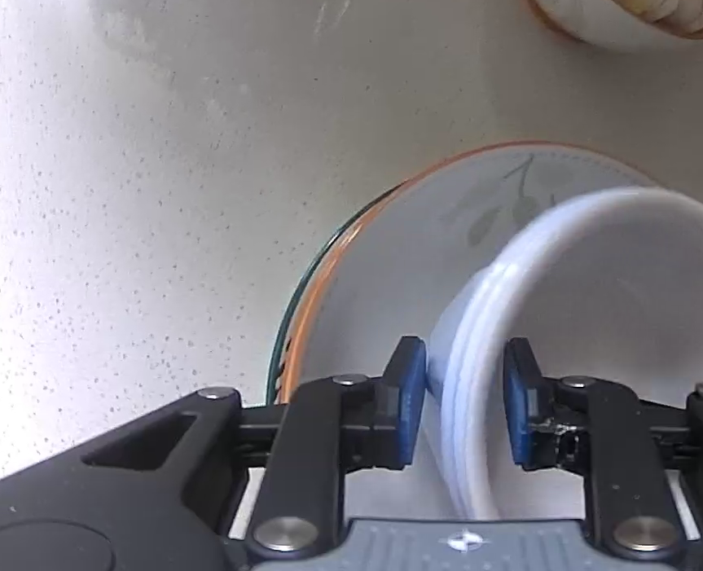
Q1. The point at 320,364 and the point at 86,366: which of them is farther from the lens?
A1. the point at 86,366

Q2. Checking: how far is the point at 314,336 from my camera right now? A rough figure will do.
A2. roughly 17 cm

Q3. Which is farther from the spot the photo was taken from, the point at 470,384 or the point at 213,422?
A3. the point at 470,384

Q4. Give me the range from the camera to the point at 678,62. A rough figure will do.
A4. roughly 29 cm

